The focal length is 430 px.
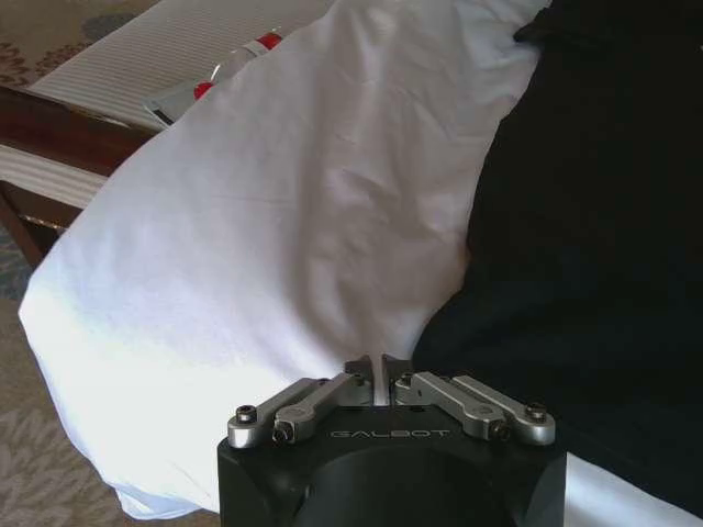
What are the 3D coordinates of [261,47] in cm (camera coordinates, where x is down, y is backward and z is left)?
(-31.3, -60.8, 12.9)

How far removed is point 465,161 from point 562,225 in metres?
0.099

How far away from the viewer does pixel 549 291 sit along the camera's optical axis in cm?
25.5

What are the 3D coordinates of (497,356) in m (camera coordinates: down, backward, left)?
(0.047, -0.233, -0.078)

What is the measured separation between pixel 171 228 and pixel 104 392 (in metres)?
0.103

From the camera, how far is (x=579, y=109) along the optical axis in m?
0.374

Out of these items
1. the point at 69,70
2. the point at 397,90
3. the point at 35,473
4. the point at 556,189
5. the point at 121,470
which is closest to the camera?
the point at 121,470

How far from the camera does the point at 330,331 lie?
23.6 cm

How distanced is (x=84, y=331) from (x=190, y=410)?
0.080m

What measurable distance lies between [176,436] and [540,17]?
20.83 inches

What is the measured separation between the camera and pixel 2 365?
0.919 meters

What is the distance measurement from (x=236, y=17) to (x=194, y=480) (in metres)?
0.814

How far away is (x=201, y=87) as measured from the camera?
0.573m

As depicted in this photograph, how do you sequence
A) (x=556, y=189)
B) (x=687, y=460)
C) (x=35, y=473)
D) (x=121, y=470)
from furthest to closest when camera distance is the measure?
(x=35, y=473)
(x=556, y=189)
(x=121, y=470)
(x=687, y=460)

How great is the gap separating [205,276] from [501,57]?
37.9cm

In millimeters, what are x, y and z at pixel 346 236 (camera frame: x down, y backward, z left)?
(-21, -276, 4)

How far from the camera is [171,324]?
0.241 meters

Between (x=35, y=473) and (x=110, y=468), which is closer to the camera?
(x=110, y=468)

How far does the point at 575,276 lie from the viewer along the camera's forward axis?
262mm

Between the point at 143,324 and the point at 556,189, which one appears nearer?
the point at 143,324

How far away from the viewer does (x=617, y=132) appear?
0.352 meters

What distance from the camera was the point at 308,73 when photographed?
357mm
